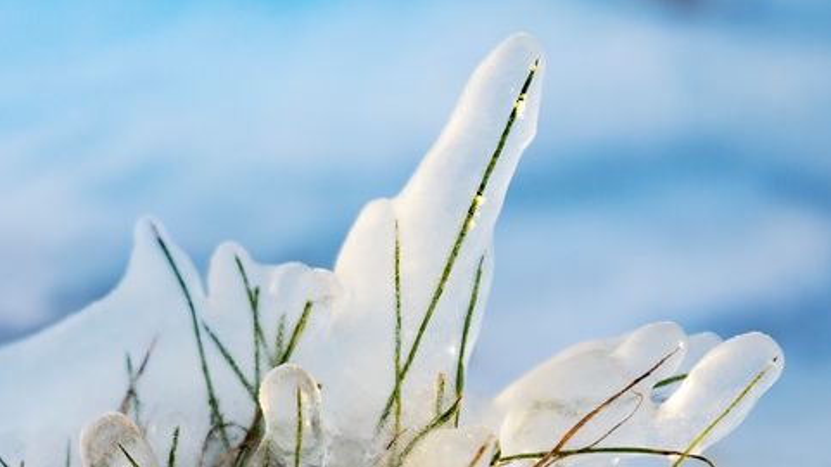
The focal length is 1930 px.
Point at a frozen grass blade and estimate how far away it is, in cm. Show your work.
Pixel: (462, 236)
Endpoints: (382, 419), (538, 59)
Apparent span = sqrt((538 - 382)^2 + (419 - 59)^2) = 392 px
Physical span: about 5.0 cm
Distance = focal length * physical span / apparent span = 1930 * 5.0 / 392 = 24.6 cm
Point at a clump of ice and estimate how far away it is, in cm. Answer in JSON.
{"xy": [275, 426], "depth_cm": 24.0}
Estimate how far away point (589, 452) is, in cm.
24.6
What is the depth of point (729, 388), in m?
0.244
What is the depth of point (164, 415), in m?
0.279
